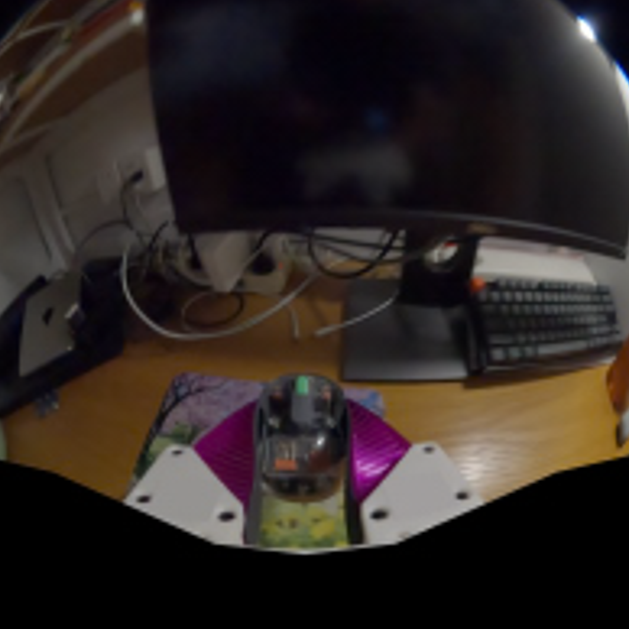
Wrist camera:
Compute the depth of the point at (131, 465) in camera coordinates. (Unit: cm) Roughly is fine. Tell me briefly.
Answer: The point at (131, 465) sits 24 centimetres from the camera.
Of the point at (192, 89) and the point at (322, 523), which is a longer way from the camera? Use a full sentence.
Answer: From the camera's viewpoint, the farther of the point at (192, 89) and the point at (322, 523) is the point at (322, 523).
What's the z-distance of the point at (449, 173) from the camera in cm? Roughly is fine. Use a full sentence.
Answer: The point at (449, 173) appears at a camera distance of 18 centimetres.
